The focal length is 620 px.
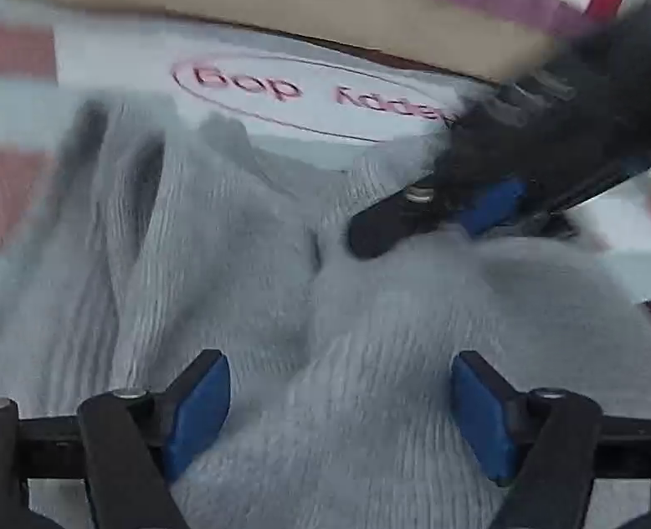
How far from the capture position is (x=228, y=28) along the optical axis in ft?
1.546

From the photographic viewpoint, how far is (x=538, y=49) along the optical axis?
0.612 meters

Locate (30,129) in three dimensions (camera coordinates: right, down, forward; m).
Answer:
(-0.156, -0.070, 0.301)

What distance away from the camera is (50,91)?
32.8cm

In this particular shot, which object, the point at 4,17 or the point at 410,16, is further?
the point at 410,16

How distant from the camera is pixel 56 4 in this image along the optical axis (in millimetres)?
391

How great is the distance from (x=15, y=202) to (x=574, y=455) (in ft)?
0.859

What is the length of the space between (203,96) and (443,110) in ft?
0.788

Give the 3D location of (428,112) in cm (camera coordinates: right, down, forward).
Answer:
(8.8, -13.0, 52.2)

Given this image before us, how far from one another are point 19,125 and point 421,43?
0.382 metres

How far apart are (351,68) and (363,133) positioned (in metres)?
0.103

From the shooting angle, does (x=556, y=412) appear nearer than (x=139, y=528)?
No

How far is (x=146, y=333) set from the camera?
0.535 ft

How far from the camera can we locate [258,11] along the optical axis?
0.469m

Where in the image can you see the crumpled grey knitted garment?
[327,305]

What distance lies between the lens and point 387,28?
0.528 meters

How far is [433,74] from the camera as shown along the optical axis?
0.593 m

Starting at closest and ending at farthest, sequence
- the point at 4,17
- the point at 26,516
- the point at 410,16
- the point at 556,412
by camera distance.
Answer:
the point at 26,516 < the point at 556,412 < the point at 4,17 < the point at 410,16
